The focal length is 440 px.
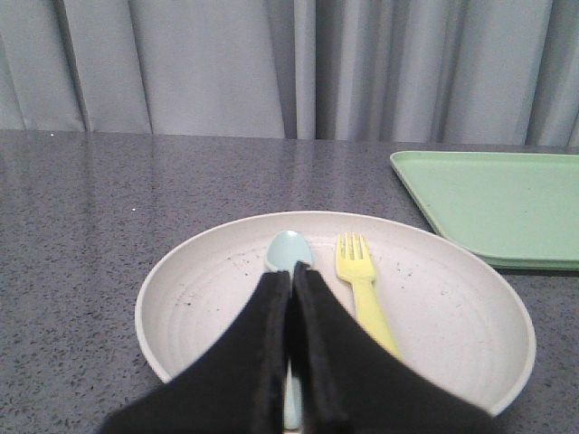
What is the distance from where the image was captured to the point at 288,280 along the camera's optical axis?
11.5 centimetres

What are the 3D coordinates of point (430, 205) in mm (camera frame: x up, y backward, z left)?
(-8, -421, -133)

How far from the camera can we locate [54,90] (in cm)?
61.9

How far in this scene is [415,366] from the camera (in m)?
0.22

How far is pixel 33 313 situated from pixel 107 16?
448 millimetres

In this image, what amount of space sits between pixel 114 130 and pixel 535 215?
1.789 feet

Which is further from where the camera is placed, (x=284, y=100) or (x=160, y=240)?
(x=284, y=100)

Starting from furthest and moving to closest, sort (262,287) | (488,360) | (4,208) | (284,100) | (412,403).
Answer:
(284,100) > (4,208) > (488,360) > (262,287) > (412,403)

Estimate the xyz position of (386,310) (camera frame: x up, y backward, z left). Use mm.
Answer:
(-68, -267, -58)

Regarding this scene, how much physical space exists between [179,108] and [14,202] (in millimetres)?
279

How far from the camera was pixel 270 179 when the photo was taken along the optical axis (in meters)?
0.48

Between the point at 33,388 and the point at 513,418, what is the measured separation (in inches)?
8.56

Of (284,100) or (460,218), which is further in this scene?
(284,100)

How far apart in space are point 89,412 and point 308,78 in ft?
1.63

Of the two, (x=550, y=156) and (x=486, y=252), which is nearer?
(x=486, y=252)

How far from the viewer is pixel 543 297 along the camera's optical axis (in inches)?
11.30

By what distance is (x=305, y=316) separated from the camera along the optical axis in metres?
0.09

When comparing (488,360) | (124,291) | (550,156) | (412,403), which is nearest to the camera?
(412,403)

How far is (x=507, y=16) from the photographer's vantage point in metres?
0.59

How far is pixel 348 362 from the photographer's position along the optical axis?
0.241ft

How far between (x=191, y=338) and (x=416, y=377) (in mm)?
187

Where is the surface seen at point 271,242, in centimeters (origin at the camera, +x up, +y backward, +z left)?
(-3.3, -31.6, 1.3)

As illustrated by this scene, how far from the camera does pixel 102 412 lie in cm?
19.4
